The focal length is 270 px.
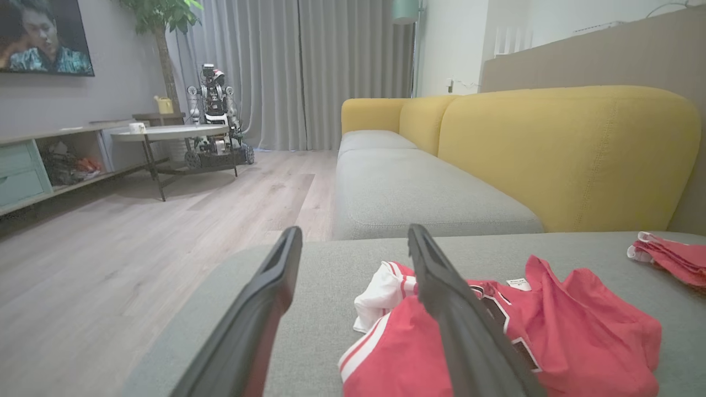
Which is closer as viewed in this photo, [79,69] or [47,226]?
[47,226]

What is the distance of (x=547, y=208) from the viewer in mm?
732

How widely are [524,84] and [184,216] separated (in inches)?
76.33

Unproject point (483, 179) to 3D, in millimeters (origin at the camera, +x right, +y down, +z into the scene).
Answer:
(535, -48, 1075)

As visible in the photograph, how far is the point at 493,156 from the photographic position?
3.327 ft

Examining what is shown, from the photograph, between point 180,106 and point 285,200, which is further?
point 180,106

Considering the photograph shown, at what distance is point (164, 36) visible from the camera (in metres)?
2.63

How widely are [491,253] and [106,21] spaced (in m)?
3.21

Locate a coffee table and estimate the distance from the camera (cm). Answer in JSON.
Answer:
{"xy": [171, 135], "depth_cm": 172.6}

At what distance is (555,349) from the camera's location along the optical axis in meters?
0.23

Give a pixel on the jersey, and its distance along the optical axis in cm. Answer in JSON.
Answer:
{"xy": [579, 330], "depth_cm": 24.9}

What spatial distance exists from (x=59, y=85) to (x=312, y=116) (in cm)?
235.4

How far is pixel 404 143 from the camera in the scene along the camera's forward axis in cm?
179.8

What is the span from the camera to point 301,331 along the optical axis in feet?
1.02

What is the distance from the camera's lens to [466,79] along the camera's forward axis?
187.3 centimetres

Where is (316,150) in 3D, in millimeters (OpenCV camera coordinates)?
(-440, -550, 3610)

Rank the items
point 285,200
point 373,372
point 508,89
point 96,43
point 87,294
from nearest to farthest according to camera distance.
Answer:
point 373,372
point 87,294
point 508,89
point 285,200
point 96,43

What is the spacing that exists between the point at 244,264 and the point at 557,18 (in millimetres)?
1747

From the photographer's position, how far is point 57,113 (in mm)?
1765
